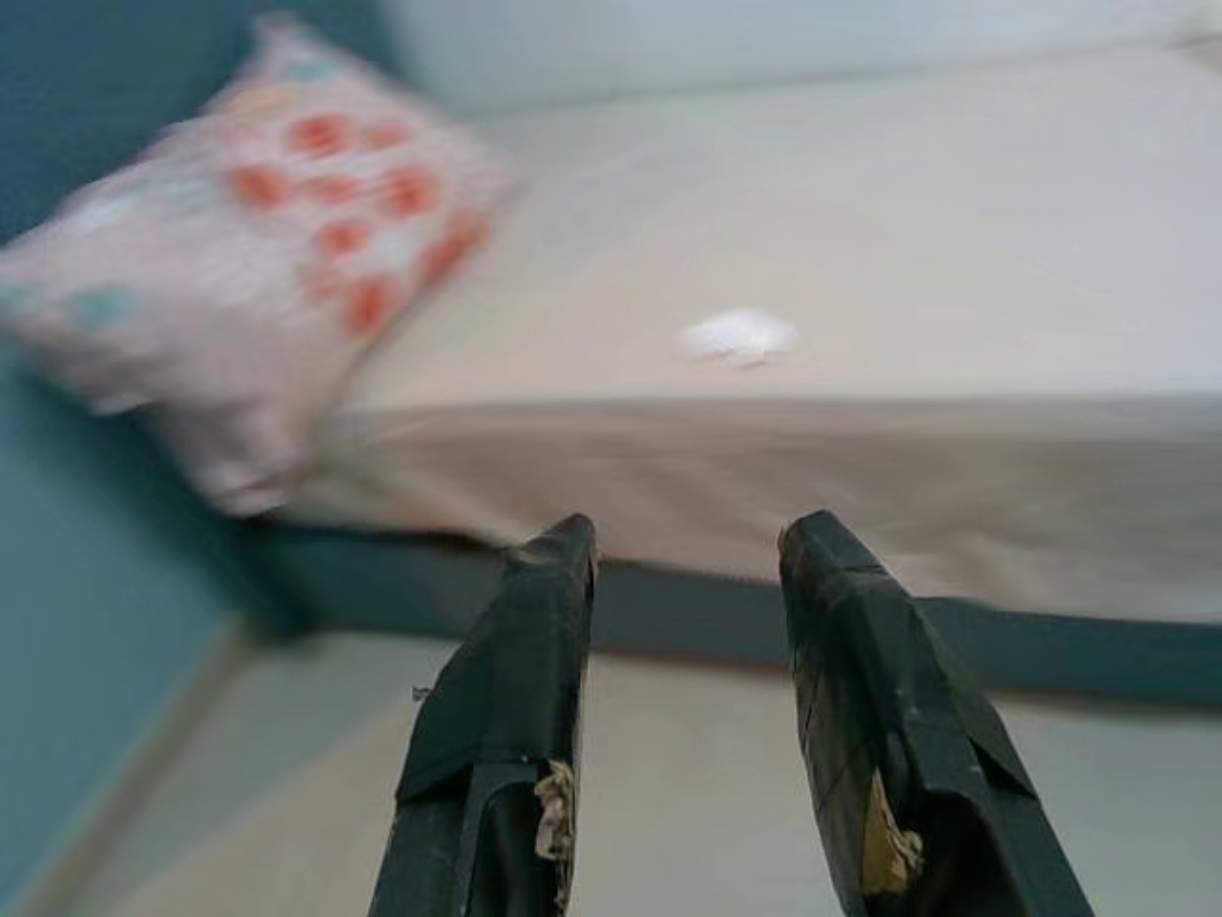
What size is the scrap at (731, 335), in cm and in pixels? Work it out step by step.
Real span ≈ 11.1 cm
Edge pixels: (685, 329), (792, 345)
Apparent span = sqrt((792 - 685)^2 + (345 - 329)^2) = 108 px
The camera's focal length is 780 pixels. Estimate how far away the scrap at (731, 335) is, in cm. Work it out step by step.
Depth = focal length * real span / apparent span = 780 * 11.1 / 108 = 80.2 cm
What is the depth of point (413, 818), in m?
0.062
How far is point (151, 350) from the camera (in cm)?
73.8
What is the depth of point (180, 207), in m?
0.801
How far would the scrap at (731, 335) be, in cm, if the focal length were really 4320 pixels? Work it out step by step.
Depth = focal length * real span / apparent span = 4320 * 11.1 / 108 = 444.0 cm
